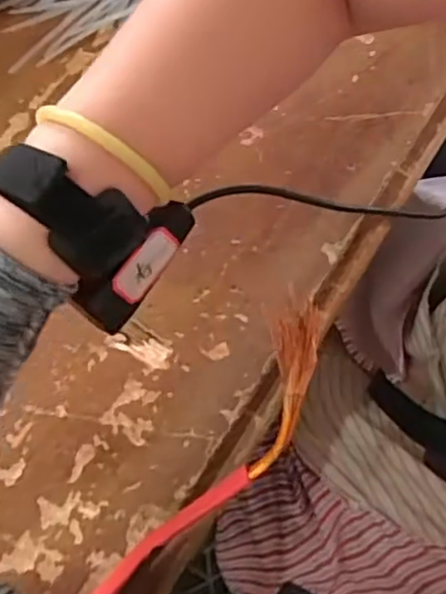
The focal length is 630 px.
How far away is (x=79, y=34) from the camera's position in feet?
1.423

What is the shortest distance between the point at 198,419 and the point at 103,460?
0.053m

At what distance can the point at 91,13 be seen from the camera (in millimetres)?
433

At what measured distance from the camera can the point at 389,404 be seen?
496 mm

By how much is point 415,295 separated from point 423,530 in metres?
0.170

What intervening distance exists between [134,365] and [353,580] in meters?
0.241

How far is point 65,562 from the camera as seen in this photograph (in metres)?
0.377

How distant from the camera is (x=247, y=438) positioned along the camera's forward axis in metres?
0.388

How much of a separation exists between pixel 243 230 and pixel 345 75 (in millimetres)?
129

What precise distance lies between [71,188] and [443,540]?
334 mm

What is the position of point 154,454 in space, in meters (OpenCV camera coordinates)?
(-0.032, 0.079, 0.381)

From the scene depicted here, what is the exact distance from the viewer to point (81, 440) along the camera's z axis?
0.389 meters

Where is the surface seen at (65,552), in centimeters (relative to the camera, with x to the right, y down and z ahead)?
(-7.4, 12.2, 37.9)

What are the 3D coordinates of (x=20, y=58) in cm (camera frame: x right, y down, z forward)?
(-13.8, -16.6, 43.8)

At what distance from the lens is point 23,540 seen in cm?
38.4

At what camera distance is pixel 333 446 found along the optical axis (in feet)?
1.577

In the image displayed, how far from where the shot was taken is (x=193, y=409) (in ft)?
1.252

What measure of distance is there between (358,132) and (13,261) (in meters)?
0.227
